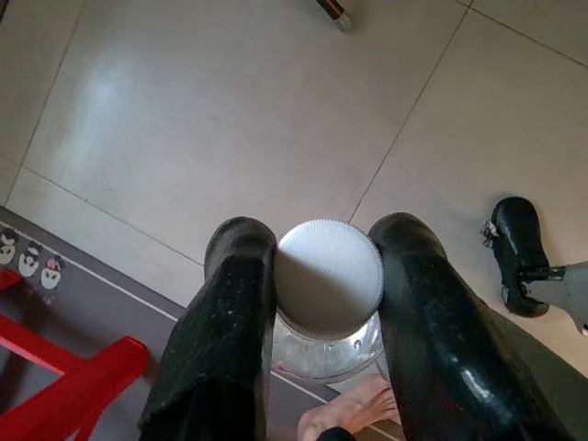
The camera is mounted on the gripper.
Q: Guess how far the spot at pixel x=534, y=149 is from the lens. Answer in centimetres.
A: approximately 62.0 centimetres
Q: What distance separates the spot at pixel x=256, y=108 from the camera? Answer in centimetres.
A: approximately 67.2 centimetres
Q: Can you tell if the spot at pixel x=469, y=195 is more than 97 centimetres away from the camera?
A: no
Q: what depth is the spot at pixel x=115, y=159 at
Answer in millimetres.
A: approximately 722 millimetres
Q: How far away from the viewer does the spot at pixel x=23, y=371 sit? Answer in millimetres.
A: approximately 780 millimetres
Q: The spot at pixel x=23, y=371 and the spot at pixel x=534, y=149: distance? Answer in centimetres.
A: approximately 106.9 centimetres
